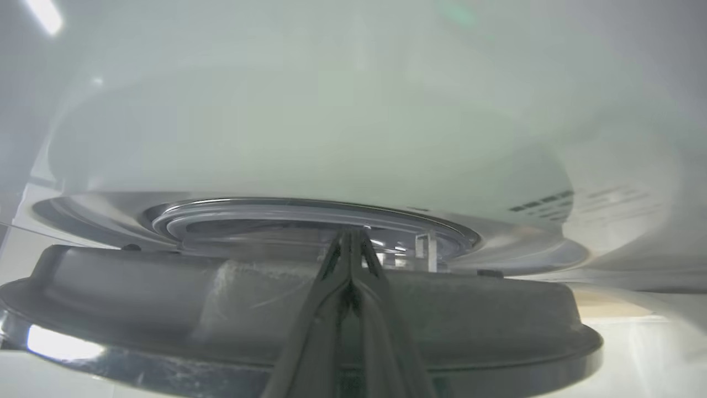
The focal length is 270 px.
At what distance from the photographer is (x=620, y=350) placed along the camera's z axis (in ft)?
1.15

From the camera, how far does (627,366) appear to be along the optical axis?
33.9 centimetres
